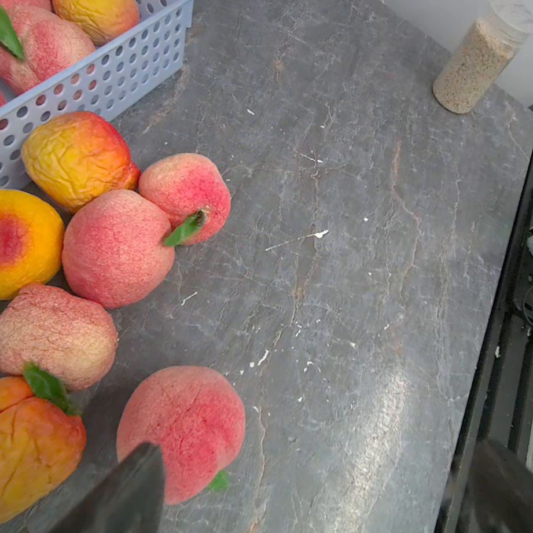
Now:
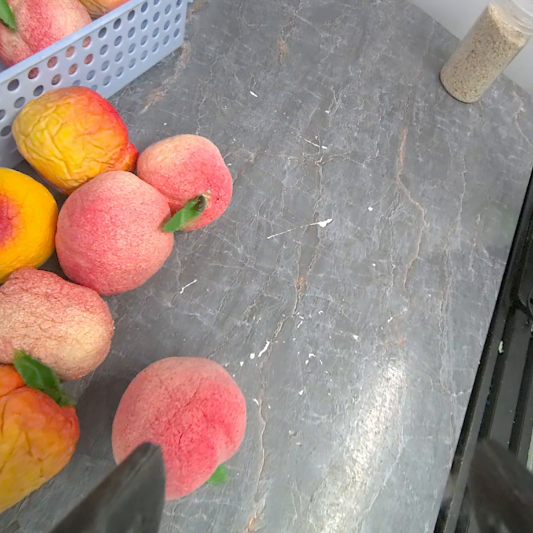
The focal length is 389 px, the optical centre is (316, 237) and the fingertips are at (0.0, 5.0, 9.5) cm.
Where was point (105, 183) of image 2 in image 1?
[108, 202]
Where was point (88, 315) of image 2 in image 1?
[93, 327]
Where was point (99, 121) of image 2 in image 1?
[103, 143]
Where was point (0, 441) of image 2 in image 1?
[11, 448]
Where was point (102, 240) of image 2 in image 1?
[105, 255]
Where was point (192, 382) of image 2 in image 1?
[192, 389]
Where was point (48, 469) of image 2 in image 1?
[56, 475]
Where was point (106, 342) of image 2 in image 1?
[111, 353]
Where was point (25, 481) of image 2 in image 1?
[34, 487]
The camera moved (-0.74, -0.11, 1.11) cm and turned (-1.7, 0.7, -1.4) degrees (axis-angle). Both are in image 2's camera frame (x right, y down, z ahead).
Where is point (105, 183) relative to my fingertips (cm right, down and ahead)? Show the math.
Same point in image 1: (108, 202)
Lens distortion: small
Without the rotation = (108, 202) rotated by (1.7, -0.7, 1.4) degrees = (102, 185)
Disparity in x = 102 - 105 = -3 px, too small to triangulate
Depth ≈ 24.0 cm
Right of the camera ≈ -13.0 cm
Down from the camera ≈ -3.1 cm
From the fingertips = (right, down, depth) - fingertips = (-13.0, -3.1, 24.0) - (0.0, 5.0, 9.5) = (-13.0, -8.1, 14.5) cm
If I closed now, would that point be between the fingertips? no
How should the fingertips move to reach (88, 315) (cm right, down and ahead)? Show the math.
Same point in image 1: (93, 327)
Lens distortion: small
Without the rotation = (93, 327) rotated by (1.7, -0.7, 1.4) degrees = (86, 310)
Disparity in y = 310 - 315 = -5 px, too small to triangulate
Depth ≈ 22.2 cm
Right of the camera ≈ -13.0 cm
Down from the camera ≈ 4.2 cm
From the fingertips = (right, down, depth) - fingertips = (-13.0, 4.2, 22.2) - (0.0, 5.0, 9.5) = (-13.0, -0.8, 12.7) cm
If I closed now, would that point be between the fingertips? no
